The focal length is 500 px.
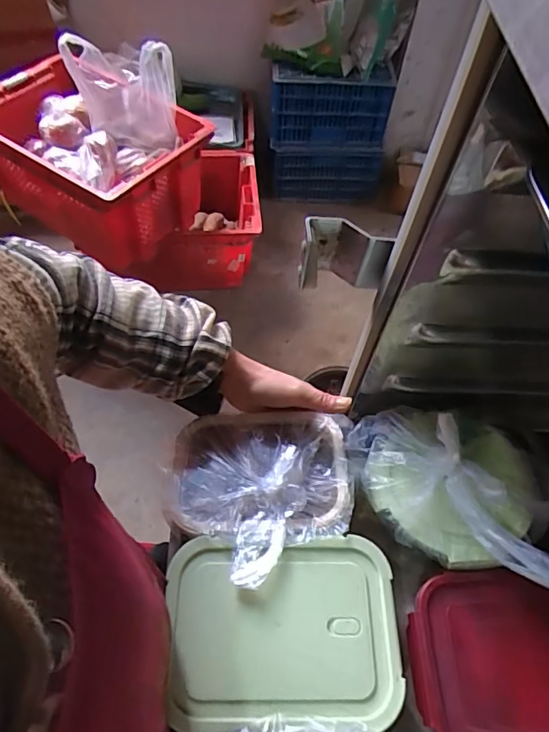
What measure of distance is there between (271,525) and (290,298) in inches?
50.01

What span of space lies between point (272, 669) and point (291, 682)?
17 mm

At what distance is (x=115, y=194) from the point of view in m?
1.195

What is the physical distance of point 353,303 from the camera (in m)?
1.493

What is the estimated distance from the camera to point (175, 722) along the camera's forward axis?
0.377 m

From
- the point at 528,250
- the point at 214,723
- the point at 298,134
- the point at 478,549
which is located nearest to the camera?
the point at 528,250

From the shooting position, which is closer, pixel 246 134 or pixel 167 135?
pixel 167 135

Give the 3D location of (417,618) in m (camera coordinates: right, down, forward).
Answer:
(0.120, 0.211, 0.420)

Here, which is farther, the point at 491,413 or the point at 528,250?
the point at 491,413

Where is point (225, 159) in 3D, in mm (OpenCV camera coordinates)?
(-157, -659, 1608)

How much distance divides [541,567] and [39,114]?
5.428 feet

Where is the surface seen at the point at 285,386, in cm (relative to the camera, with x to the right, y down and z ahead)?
(1.0, 1.9, 47.8)

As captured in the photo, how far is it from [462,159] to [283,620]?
362 mm

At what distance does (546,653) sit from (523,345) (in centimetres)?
24.3

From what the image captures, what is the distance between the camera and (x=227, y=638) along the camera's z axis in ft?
1.324

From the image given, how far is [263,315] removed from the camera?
1.781 m

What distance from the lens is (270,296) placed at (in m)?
1.714

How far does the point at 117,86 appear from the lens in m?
1.389

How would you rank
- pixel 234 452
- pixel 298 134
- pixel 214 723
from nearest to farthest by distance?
pixel 214 723 < pixel 234 452 < pixel 298 134

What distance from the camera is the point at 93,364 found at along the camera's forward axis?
17.63 inches

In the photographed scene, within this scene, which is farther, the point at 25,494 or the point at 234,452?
the point at 234,452

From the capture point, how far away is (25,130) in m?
1.464

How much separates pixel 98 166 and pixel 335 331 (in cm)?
83.2
